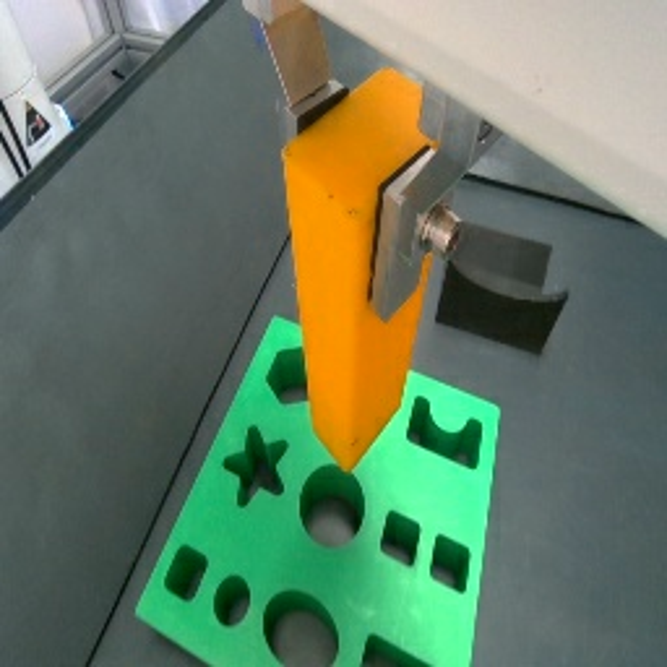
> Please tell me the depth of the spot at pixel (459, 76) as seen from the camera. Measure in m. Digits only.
0.071
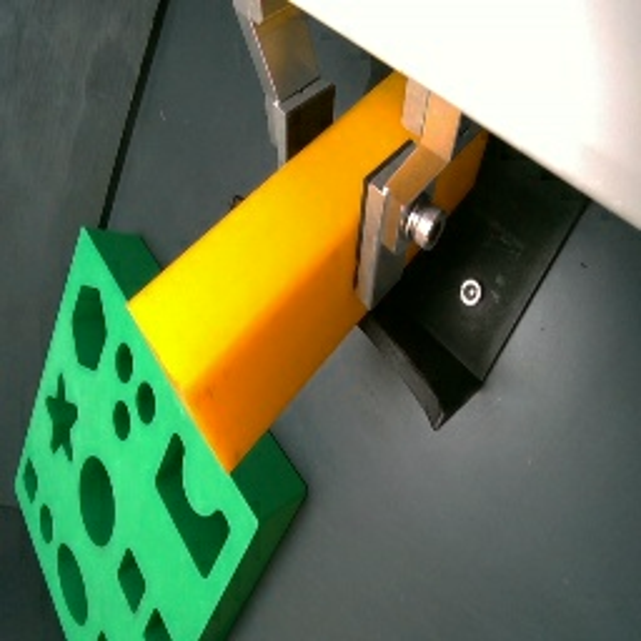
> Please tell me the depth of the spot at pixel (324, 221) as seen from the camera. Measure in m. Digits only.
0.123
